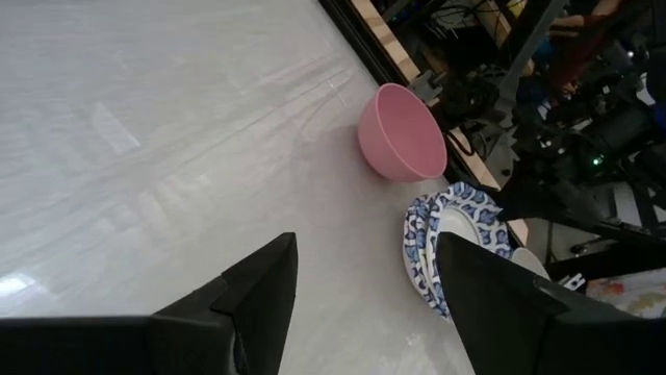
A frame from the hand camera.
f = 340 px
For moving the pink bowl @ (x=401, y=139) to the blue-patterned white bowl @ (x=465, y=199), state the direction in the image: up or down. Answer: down
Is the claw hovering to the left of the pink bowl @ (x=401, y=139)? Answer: Yes.
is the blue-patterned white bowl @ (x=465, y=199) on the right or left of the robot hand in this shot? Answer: right
